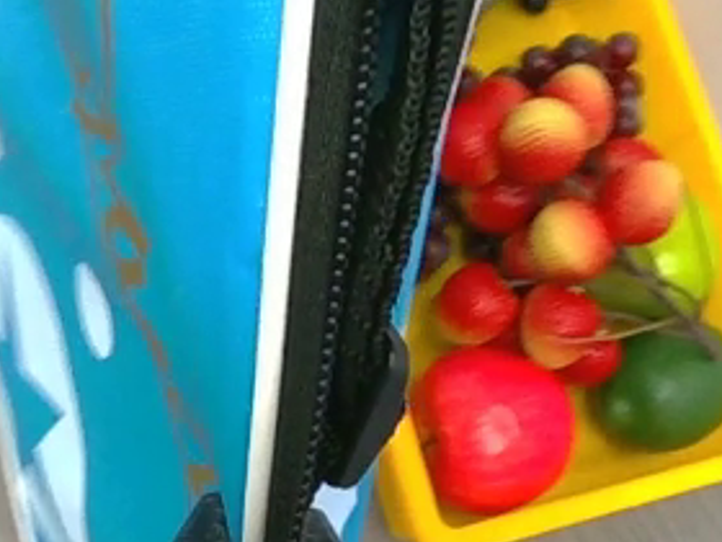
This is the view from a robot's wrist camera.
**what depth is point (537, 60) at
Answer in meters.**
0.567 meters.

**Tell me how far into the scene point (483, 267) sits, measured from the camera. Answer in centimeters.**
49.3 centimeters, roughly.

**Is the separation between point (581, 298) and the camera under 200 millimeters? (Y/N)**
N.

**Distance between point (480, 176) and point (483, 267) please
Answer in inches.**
It's about 1.7 inches.

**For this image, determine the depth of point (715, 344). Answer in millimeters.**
Roughly 517 millimeters from the viewpoint.

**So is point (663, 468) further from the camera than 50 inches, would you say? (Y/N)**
N.

